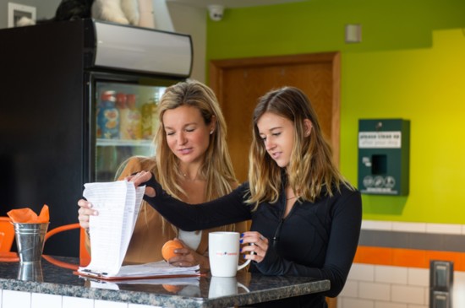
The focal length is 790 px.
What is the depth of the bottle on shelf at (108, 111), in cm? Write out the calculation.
Endpoints: (108, 90), (108, 138)
True size ≈ 27.1 cm
Size in the image = 138 − 90 = 48 px
Depth = focal length × true size / size in the image = 790 × 27.1 / 48 = 446.0 cm
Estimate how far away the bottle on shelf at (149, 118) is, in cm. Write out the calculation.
Endpoints: (149, 99), (149, 139)
True size ≈ 23.6 cm
Size in the image = 139 − 99 = 40 px
Depth = focal length × true size / size in the image = 790 × 23.6 / 40 = 466.1 cm
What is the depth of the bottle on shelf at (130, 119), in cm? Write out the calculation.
Endpoints: (130, 94), (130, 139)
True size ≈ 26.2 cm
Size in the image = 139 − 94 = 45 px
Depth = focal length × true size / size in the image = 790 × 26.2 / 45 = 460.0 cm
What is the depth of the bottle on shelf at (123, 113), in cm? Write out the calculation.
Endpoints: (121, 92), (125, 139)
True size ≈ 26.7 cm
Size in the image = √((125 − 121)² + (139 − 92)²) = 47 px
Depth = focal length × true size / size in the image = 790 × 26.7 / 47 = 448.8 cm
